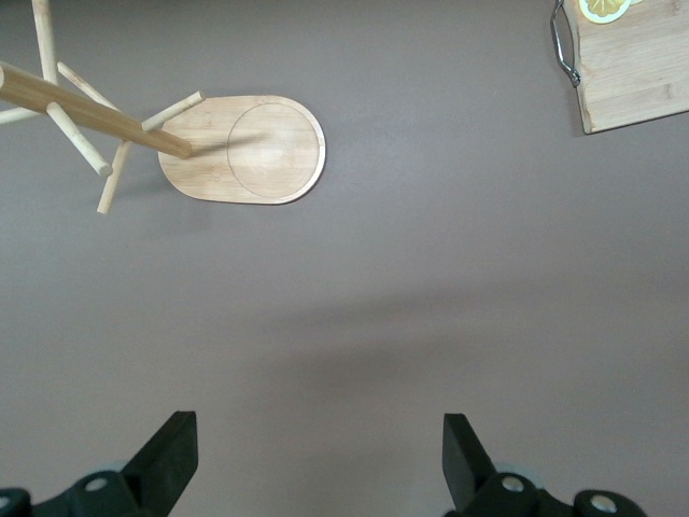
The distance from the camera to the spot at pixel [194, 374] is 539mm.
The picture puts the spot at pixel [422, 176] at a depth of 488mm.
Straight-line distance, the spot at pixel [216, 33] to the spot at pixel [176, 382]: 431mm.
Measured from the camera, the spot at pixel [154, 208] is 505mm away.
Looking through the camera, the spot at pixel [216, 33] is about 476mm away.
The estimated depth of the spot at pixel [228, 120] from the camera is 478mm.
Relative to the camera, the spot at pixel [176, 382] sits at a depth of 542mm.
